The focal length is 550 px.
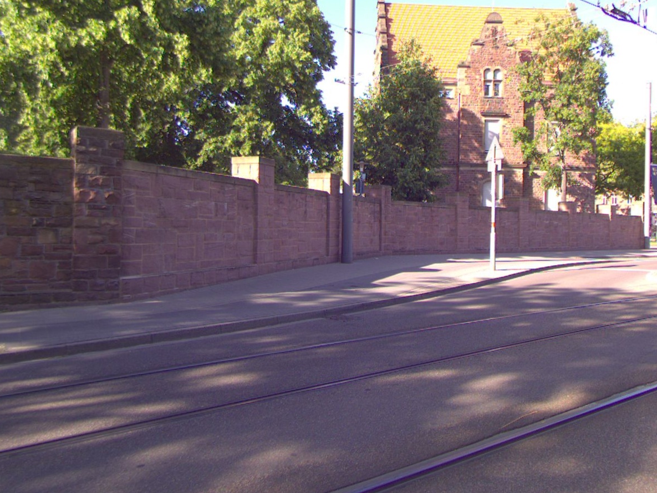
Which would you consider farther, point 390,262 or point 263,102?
point 263,102

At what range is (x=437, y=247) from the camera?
2332 centimetres

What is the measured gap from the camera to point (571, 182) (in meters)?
43.5

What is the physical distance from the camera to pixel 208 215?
11443 millimetres

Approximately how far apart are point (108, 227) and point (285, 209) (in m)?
5.89

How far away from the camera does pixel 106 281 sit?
9162 mm

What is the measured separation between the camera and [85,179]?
893 cm

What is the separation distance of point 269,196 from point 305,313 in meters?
5.18

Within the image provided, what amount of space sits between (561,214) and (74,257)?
88.6 ft

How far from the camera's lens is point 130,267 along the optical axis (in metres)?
9.53

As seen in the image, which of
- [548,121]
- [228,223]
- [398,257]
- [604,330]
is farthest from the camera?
[548,121]

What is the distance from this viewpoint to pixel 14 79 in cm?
1505

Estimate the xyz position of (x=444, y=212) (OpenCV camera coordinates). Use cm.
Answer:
(511, -143, 2373)

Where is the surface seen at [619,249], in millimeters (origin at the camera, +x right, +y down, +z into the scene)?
(15386, 187, 28214)

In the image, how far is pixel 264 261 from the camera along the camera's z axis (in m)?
13.4

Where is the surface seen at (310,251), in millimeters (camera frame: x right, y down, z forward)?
(-513, 139, 15814)

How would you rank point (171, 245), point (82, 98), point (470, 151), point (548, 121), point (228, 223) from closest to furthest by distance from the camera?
1. point (171, 245)
2. point (228, 223)
3. point (82, 98)
4. point (548, 121)
5. point (470, 151)

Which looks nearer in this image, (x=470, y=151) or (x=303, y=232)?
(x=303, y=232)

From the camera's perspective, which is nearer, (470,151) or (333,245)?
(333,245)

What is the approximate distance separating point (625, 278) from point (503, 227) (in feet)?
39.3

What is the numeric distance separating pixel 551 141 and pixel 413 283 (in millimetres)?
29404

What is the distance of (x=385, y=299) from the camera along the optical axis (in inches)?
412

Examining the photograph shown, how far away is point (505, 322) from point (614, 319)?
1.89 m
